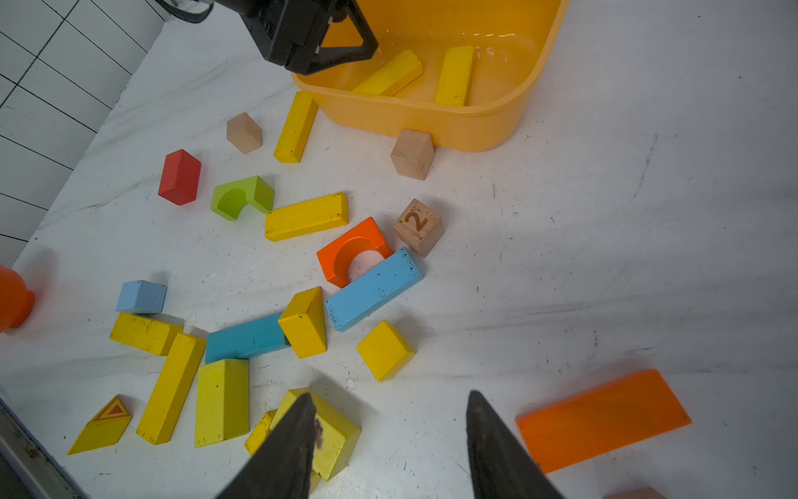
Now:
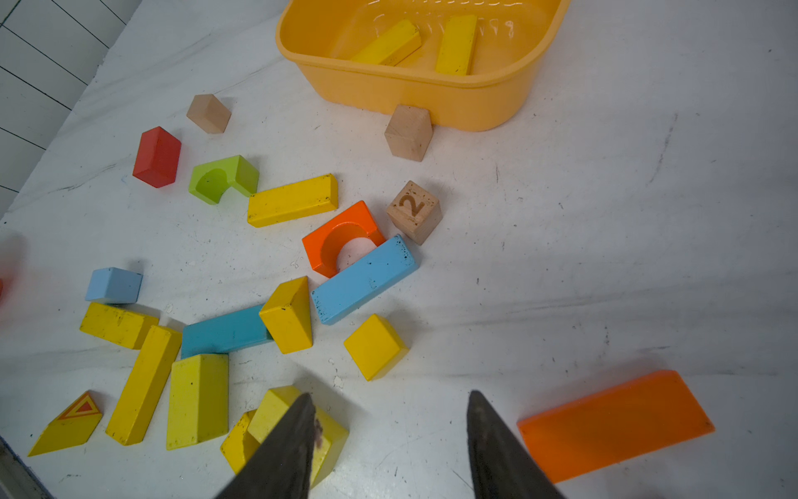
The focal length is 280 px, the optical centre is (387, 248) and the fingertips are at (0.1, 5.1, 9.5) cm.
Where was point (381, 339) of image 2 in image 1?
[390, 344]
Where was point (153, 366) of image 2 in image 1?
[179, 372]
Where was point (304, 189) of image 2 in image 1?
[317, 206]
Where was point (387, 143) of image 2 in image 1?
[392, 163]
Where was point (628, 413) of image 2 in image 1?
[614, 408]
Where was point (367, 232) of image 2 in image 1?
[376, 245]
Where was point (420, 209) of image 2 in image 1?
[424, 224]
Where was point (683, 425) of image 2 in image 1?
[663, 418]
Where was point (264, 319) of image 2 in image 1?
[282, 326]
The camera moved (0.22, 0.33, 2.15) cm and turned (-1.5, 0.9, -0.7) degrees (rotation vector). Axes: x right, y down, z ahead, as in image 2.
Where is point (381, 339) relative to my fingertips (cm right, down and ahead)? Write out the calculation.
In image 1: (390, 344)
Lens distortion: small
With the camera's turn undone = (390, 344) rotated by (1.5, -0.9, 0.7) degrees = (384, 336)
Parallax in x = 384 - 381 = 3 px, too small to triangulate
Estimated depth ~ 18.8 cm
Right of the camera ~ -0.4 cm
Down from the camera ~ 5.7 cm
From the fingertips = (right, down, depth) - fingertips = (-0.4, 5.7, 18.8) - (0.1, 5.1, 9.5) = (-0.5, 0.6, 9.3) cm
Would the fingertips close on that exact spot? no
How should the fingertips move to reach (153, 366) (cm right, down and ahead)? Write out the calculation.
In image 1: (179, 372)
Lens distortion: small
With the camera's turn undone = (179, 372) rotated by (1.5, -0.9, 0.7) degrees = (173, 362)
Parallax in x = 173 - 153 = 20 px
Pixels from centre = 173 - 387 = -214 px
Depth = (focal length * move right - pixels from centre * move ahead) / parallax = (280 * 0.22 - (-214) * 2.15) / 20 = (61.6 - (-460.1)) / 20 = 521.7 / 20 = 26.1 cm
Right of the camera ~ -21.9 cm
Down from the camera ~ 10.3 cm
From the fingertips = (right, down, depth) - fingertips = (-21.9, 10.3, 26.1) - (0.1, 5.1, 9.5) = (-22.0, 5.2, 16.6) cm
Would the fingertips close on that exact spot? no
